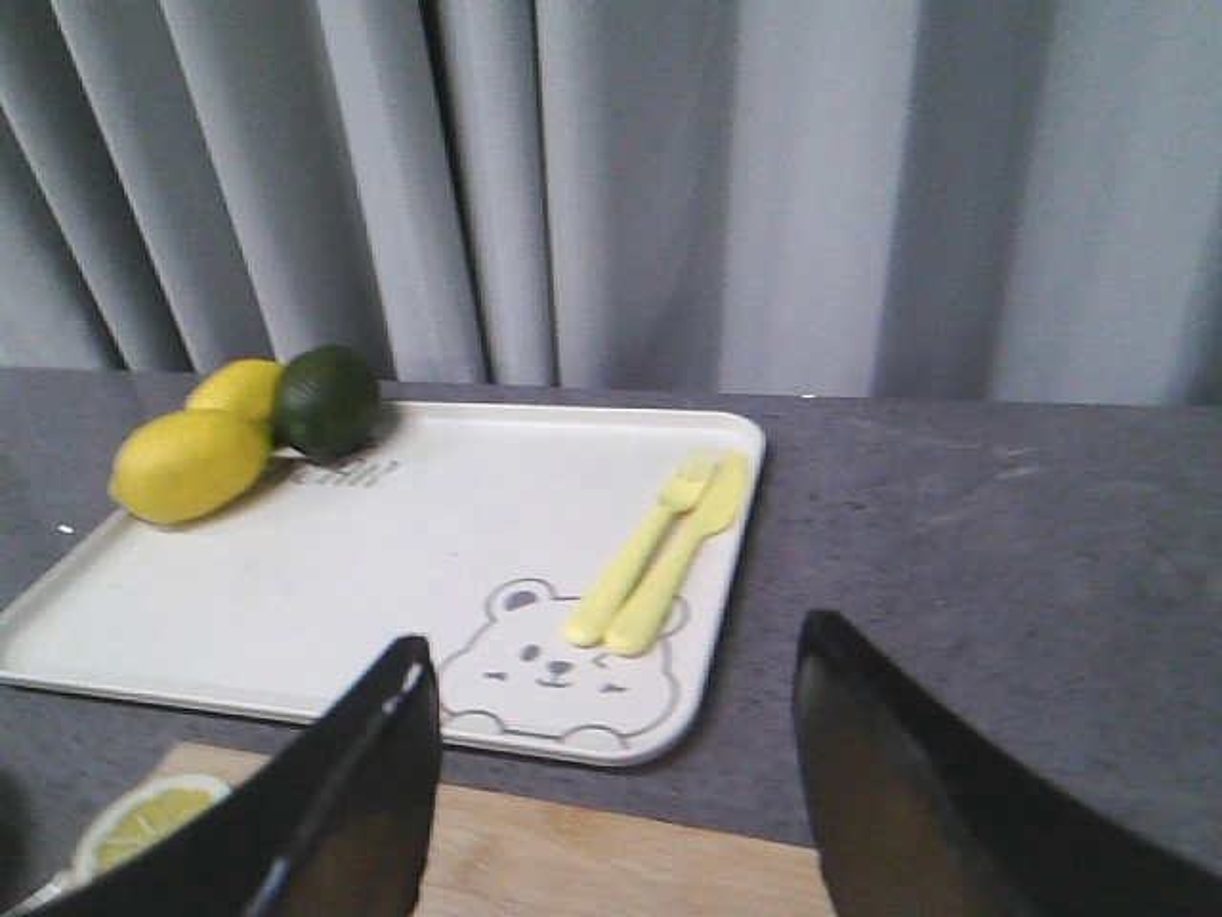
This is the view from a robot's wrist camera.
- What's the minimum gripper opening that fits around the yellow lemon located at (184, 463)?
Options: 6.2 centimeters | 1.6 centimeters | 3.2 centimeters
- 6.2 centimeters
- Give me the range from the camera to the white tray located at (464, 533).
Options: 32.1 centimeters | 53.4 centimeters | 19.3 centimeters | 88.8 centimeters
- 53.4 centimeters
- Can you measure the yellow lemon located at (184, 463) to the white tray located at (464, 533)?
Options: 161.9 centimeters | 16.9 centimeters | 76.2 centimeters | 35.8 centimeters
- 16.9 centimeters
